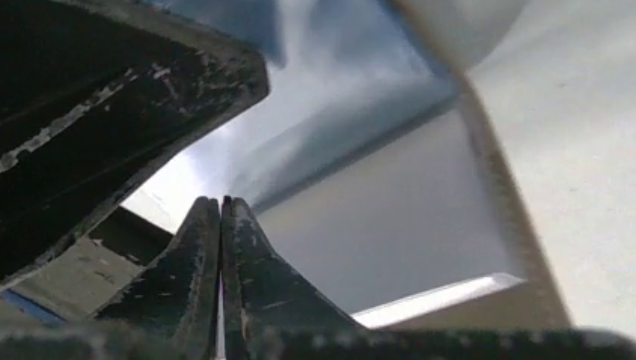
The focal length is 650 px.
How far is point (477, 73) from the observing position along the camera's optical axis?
0.162 m

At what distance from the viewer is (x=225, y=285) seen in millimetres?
96

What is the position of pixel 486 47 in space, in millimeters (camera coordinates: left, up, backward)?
(-39, 31, -157)

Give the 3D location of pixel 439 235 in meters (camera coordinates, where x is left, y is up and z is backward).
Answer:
(-0.025, -0.012, -0.146)

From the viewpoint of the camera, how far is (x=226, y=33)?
0.518ft

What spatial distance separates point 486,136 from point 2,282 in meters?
0.109

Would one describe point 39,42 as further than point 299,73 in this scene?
No

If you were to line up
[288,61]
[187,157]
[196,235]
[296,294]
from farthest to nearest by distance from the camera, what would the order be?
[187,157]
[288,61]
[196,235]
[296,294]

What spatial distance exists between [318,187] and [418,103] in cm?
3.6

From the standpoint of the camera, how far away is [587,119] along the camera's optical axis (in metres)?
0.163

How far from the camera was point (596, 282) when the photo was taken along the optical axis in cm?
19.1

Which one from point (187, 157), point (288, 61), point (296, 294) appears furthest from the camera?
point (187, 157)

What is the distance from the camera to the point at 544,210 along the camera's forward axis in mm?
180

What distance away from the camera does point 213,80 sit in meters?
0.145

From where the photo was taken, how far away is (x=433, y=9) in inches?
6.08

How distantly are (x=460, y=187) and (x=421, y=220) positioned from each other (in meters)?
0.011

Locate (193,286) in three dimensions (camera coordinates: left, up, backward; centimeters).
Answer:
(1.8, -1.5, -9.2)

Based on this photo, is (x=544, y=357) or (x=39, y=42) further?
(x=39, y=42)

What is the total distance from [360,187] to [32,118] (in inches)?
3.27

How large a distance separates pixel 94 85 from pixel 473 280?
0.085 metres

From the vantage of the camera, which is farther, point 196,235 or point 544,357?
point 196,235

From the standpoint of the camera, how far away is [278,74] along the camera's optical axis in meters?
0.163

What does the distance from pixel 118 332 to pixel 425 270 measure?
0.375 feet
